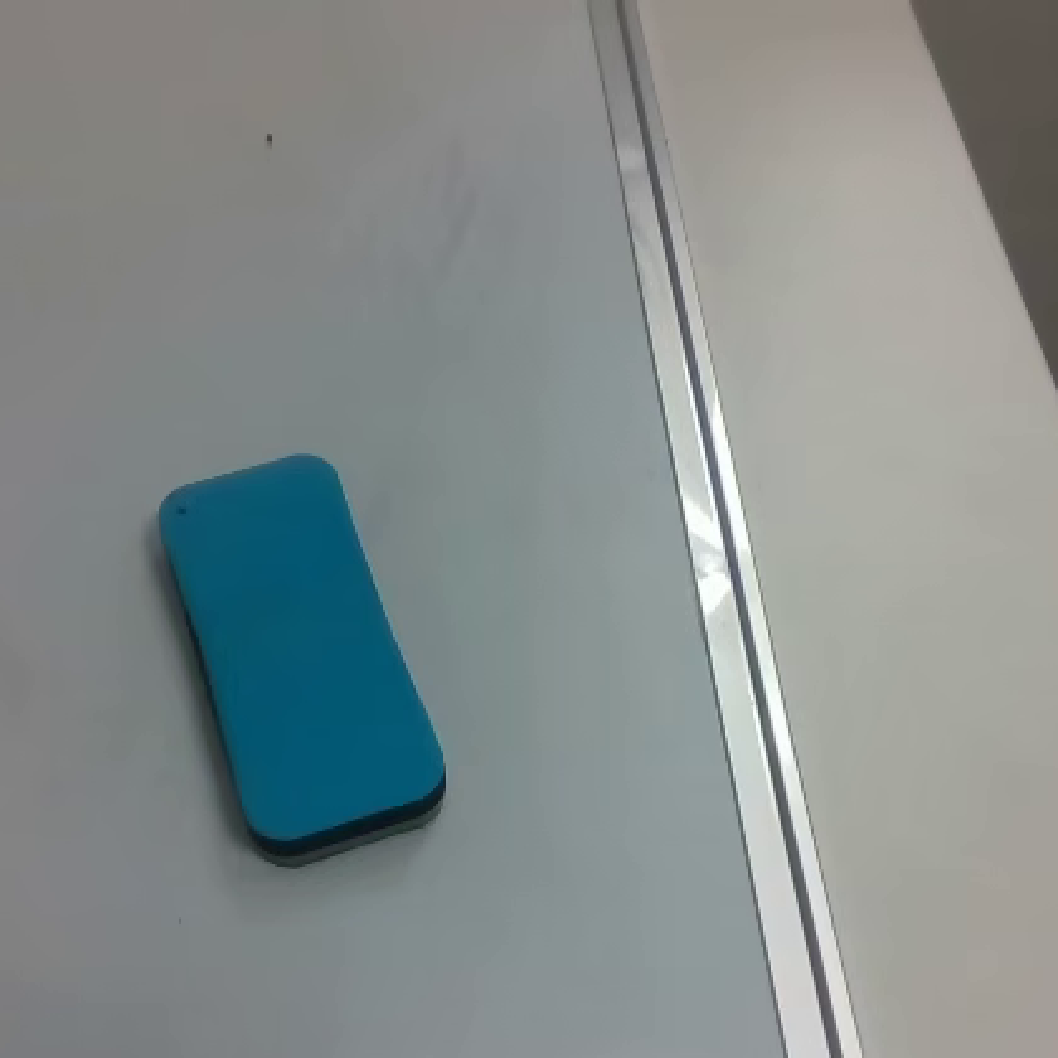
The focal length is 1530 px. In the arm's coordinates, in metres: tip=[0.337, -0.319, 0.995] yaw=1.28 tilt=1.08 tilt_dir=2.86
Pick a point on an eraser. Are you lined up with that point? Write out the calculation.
Eraser: pixel (301, 656)
Spot straight below the gripper: below the picture
Gap right in the picture ≈ -0.047 m
Gap up in the picture ≈ 0.210 m
Picture right, in the arm's axes = (cos(yaw), sin(yaw)) = (cos(1.28), sin(1.28)) = (0.287, 0.958)
Picture up, in the arm's axes = (-sin(yaw), cos(yaw)) = (-0.958, 0.287)
Move = gap right × picture right + gap up × picture up = -0.047 × (0.287, 0.958) + 0.210 × (-0.958, 0.287) = (-0.215, 0.015) m
Goal = tip + move = (0.337, -0.319) + (-0.215, 0.015) = (0.122, -0.304) m
Distance to move = √((-0.215)² + 0.015²) = 0.216 m
Lined up (within 0.02 m)? 0.216 ≥ 0.02, so no
